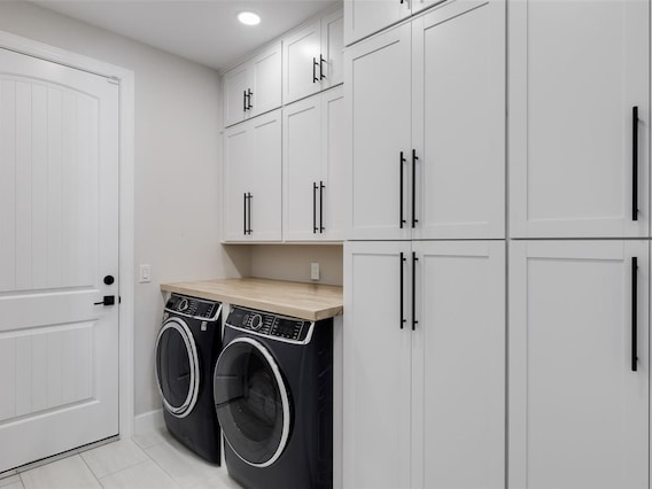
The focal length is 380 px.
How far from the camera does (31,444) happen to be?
2221mm

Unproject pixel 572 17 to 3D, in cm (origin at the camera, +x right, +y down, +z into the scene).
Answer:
(74, -68, 112)

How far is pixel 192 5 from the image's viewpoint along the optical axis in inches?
85.8

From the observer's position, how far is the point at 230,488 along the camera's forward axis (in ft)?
6.57

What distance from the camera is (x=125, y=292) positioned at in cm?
256

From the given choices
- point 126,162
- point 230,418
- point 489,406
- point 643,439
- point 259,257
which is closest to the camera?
point 643,439

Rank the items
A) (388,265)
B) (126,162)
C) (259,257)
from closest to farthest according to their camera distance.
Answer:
(388,265) → (126,162) → (259,257)

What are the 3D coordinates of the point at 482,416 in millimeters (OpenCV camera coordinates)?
(549, 600, 1315)

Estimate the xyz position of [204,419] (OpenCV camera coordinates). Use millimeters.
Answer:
(-700, 1015, 2225)

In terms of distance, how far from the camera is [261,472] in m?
1.84

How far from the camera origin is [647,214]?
101 centimetres

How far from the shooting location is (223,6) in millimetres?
2181

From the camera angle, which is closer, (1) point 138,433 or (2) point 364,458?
(2) point 364,458

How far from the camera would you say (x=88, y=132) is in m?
2.42

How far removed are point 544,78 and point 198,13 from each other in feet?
6.49

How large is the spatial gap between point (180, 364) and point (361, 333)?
1300 mm

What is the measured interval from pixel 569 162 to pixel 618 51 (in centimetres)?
32

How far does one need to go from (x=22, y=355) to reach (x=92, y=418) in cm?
58

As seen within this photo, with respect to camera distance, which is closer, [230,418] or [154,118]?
[230,418]

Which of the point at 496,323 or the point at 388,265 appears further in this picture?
the point at 388,265

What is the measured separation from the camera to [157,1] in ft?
7.11

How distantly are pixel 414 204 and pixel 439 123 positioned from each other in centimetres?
32

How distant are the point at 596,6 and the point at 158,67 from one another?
2.62 metres
